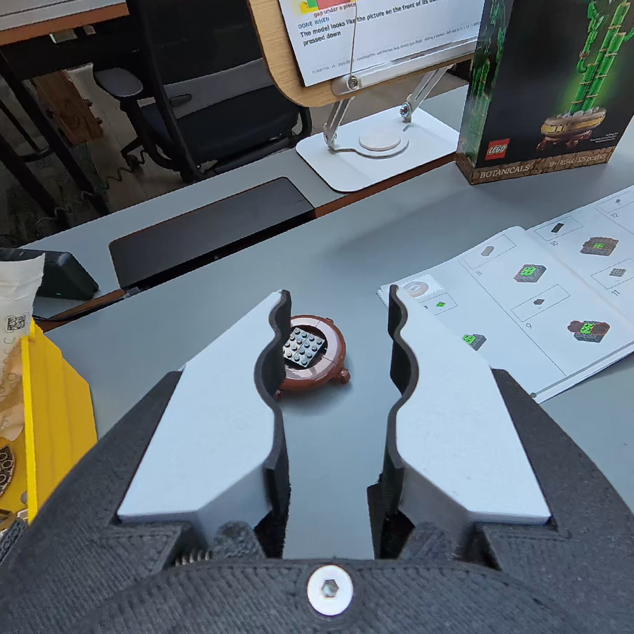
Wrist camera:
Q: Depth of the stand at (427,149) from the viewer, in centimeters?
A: 55.6
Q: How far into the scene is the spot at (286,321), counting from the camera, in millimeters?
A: 129
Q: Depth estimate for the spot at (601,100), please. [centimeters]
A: 42.0
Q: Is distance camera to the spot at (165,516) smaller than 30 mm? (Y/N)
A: N
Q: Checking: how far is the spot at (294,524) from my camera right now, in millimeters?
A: 276
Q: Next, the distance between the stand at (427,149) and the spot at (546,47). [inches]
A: 7.7
